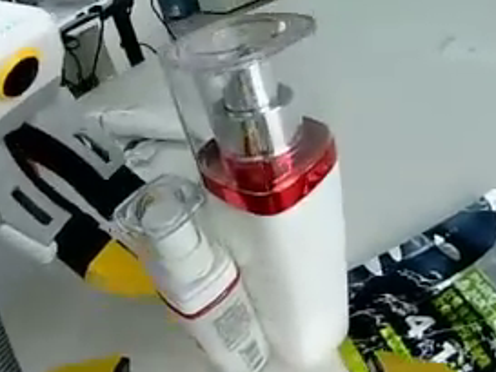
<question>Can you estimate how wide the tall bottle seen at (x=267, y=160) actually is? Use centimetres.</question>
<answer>roughly 4 centimetres</answer>
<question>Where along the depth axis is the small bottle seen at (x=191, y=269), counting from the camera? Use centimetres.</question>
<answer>roughly 12 centimetres</answer>
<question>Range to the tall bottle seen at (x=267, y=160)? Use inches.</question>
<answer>roughly 4 inches</answer>
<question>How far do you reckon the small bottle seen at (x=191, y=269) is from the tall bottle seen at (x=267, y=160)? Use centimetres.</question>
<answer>roughly 4 centimetres</answer>
